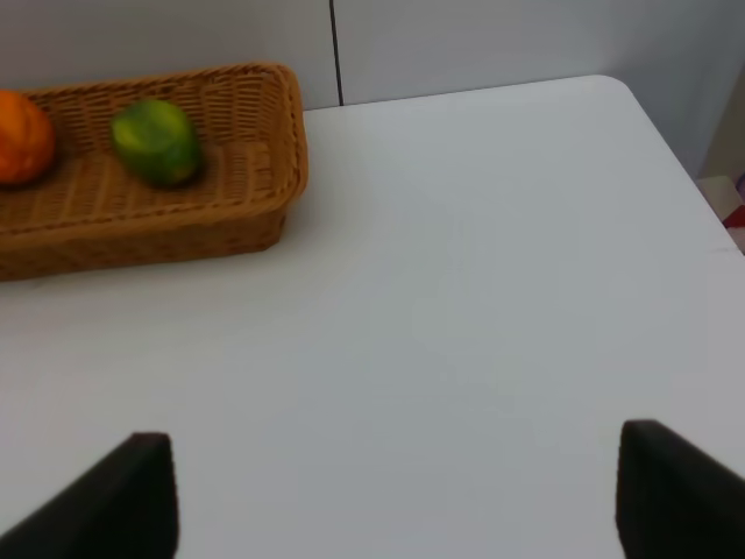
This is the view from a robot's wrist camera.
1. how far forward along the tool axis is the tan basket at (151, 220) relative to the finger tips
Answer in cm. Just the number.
35.7
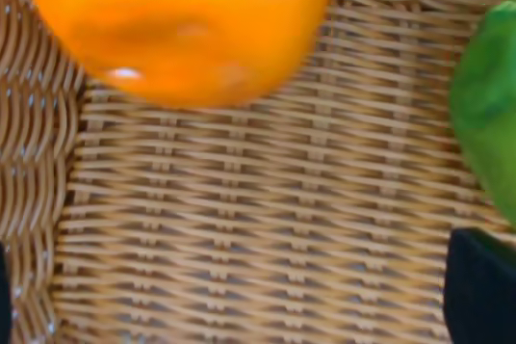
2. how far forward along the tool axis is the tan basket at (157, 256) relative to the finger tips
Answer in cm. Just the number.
8.2
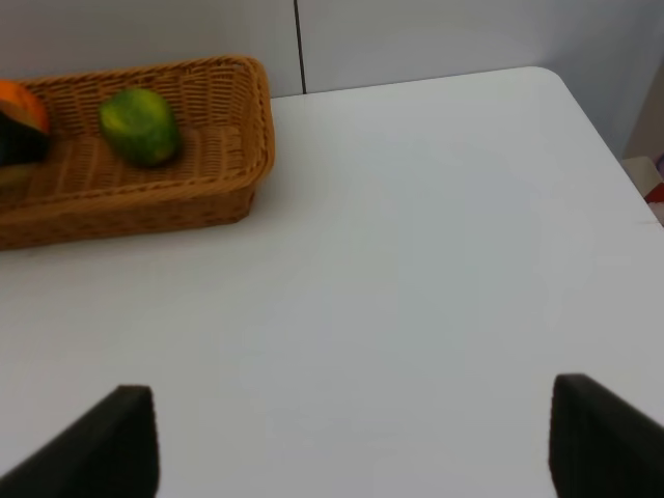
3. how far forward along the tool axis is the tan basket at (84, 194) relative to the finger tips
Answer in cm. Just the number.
36.8
